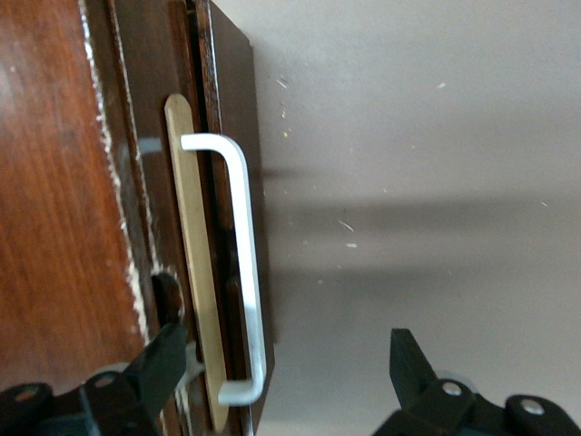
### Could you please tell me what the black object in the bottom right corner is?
It appears to be one of the gripper's black fingers, fitted with metal screws.

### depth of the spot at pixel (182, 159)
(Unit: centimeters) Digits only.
18.1

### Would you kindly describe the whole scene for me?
A reddish-brown wooden piece that looks like a cabinet or door fills the left side, with a silver-white handle mounted on a tan backing strip. To the right is a plain grey surface scattered with small pale specks. Two black gripper fingers reach in from the bottom corners.

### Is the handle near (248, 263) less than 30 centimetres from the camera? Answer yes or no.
yes

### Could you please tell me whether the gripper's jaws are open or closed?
The gripper's jaws are open, with a wide gap between them.

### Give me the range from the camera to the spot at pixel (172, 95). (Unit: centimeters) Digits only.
17.5

